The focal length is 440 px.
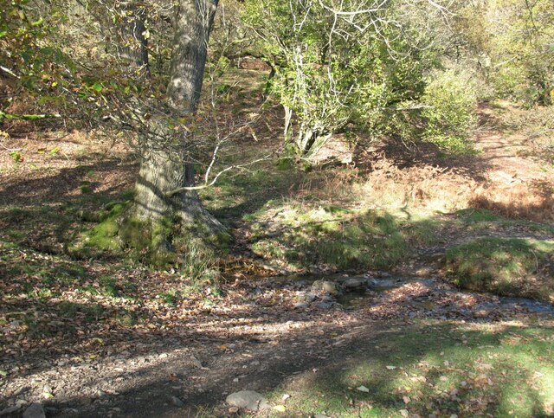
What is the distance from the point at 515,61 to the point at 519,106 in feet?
14.9

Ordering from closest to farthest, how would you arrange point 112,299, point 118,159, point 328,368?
1. point 328,368
2. point 112,299
3. point 118,159

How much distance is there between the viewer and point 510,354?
580 cm

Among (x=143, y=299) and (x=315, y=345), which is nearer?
(x=315, y=345)

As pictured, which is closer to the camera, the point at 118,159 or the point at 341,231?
the point at 341,231

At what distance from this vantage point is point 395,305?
971 centimetres

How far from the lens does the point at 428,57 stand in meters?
16.7

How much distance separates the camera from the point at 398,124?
1694 centimetres

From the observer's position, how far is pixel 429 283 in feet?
35.9

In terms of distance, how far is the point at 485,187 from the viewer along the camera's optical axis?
1794cm

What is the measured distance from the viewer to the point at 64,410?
4516 mm

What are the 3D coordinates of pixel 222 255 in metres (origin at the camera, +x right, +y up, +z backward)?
(-1.35, -1.17, -11.05)

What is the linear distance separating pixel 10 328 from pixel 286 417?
4.15 metres

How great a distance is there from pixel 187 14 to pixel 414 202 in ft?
32.5

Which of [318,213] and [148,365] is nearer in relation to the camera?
[148,365]

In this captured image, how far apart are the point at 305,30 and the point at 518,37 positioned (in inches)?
571

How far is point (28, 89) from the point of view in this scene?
5480mm

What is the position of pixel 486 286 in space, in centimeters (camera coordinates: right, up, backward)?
(509, -187, -1071)

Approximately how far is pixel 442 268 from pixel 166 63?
1241 cm

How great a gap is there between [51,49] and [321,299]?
23.4 feet

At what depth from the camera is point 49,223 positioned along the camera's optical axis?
442 inches

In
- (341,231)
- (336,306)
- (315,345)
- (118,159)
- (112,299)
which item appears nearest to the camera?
(315,345)

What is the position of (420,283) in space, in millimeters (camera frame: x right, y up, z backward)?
(3549, -1844, -10953)
